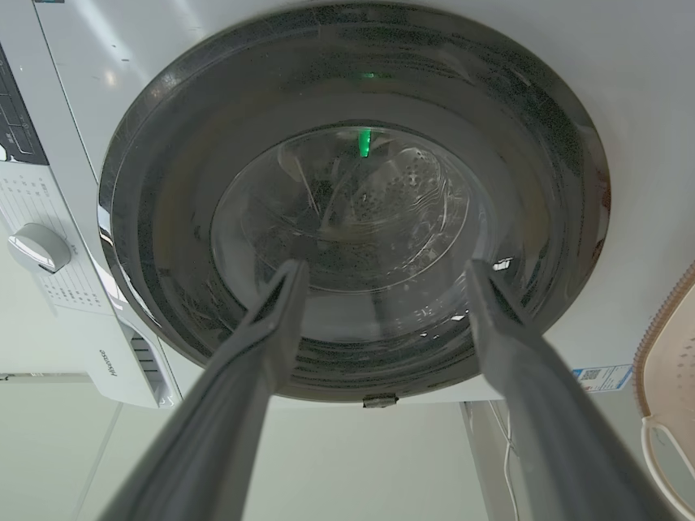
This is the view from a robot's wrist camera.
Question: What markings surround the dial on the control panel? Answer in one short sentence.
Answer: Rows of small printed grey text and marks surround the dial.

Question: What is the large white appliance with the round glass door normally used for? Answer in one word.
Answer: Washing

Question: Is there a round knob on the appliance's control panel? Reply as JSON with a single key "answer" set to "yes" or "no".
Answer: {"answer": "yes"}

Question: What depth does the camera see pixel <28, 415> at? Reply in plain English.
Answer: I'd estimate 142.7 centimeters.

